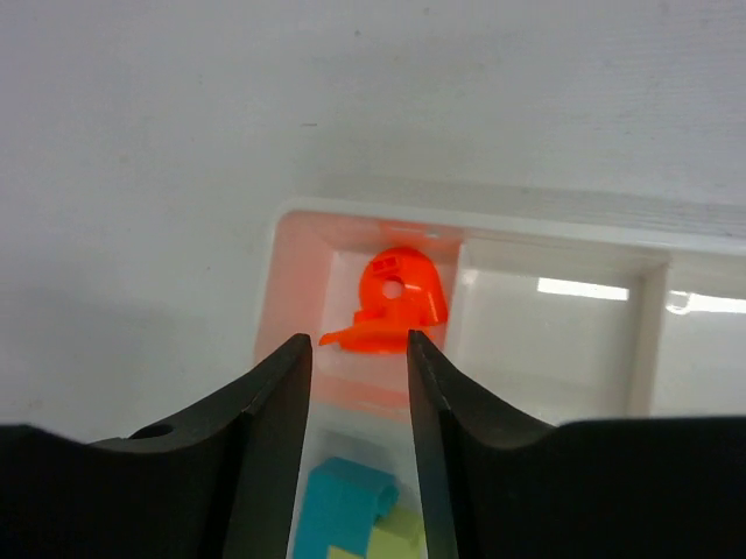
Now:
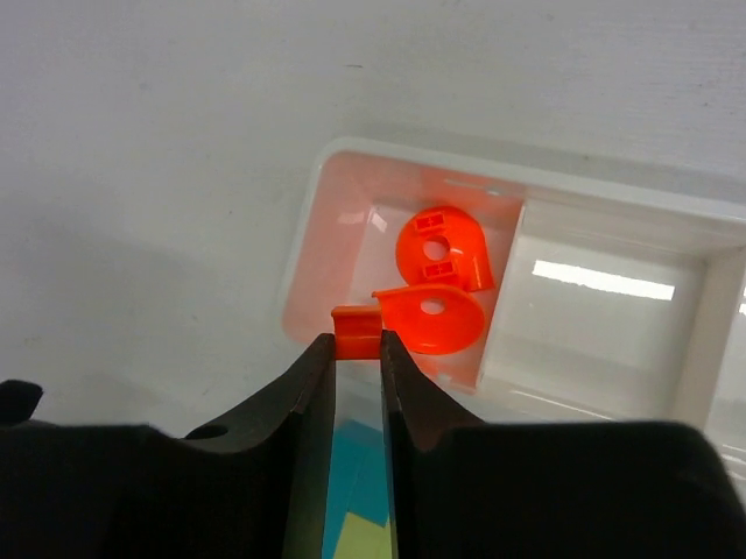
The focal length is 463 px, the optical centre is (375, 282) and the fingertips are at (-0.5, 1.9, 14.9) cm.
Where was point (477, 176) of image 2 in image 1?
[418, 223]
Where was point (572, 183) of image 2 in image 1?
[500, 222]
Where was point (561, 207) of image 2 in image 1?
[497, 243]
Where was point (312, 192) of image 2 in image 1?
[269, 250]
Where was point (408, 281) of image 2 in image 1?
[369, 319]
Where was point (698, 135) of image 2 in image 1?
[624, 160]
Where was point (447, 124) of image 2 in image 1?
[398, 170]
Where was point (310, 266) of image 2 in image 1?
[274, 314]
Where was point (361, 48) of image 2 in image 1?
[315, 107]
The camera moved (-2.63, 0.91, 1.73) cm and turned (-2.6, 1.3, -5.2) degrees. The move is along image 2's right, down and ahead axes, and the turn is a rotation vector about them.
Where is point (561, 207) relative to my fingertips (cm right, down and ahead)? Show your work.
In image 1: (497, 243)
Lens distortion: small
With the camera's turn undone = (497, 243) rotated by (2.6, -1.3, 5.2) degrees = (490, 233)
Shift in x = 490 - 561 = -71 px
Pixels from centre = 490 - 375 = 115 px
Depth = (focal length * move right - pixels from centre * move ahead) / shift = (463 * (-2.63) - 115 * 1.73) / (-71) = (-1217.69 - 198.95) / (-71) = -1416.64 / (-71) = 20.0 cm
Right of the camera = (x - centre x) * depth / focal length = (561 - 375) * 20.0 / 463 = 8.0 cm
Down from the camera = (y - centre y) * depth / focal length = (207 - 282) * 20.0 / 463 = -3.2 cm
Offset = (right, down, depth) - fingertips = (8.0, -3.2, 20.0) - (-0.5, 1.9, 14.9) = (8.5, -5.1, 5.1) cm
Between the fingers? no
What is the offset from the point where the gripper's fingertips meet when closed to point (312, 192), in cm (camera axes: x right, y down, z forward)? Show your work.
In image 1: (269, 250)
Lens distortion: small
With the camera's turn undone = (269, 250) rotated by (2.6, -1.3, 5.2) degrees = (262, 219)
Shift in x = 262 - 312 = -50 px
Pixels from centre = 262 - 375 = -113 px
Depth = (focal length * move right - pixels from centre * move ahead) / shift = (463 * (-2.63) - (-113) * 1.73) / (-50) = (-1217.69 - (-195.49)) / (-50) = -1022.2 / (-50) = 20.4 cm
Right of the camera = (x - centre x) * depth / focal length = (312 - 375) * 20.4 / 463 = -2.8 cm
Down from the camera = (y - centre y) * depth / focal length = (192 - 282) * 20.4 / 463 = -4.0 cm
Offset = (right, down, depth) - fingertips = (-2.8, -4.0, 20.4) - (-0.5, 1.9, 14.9) = (-2.3, -5.9, 5.5) cm
Between the fingers? no
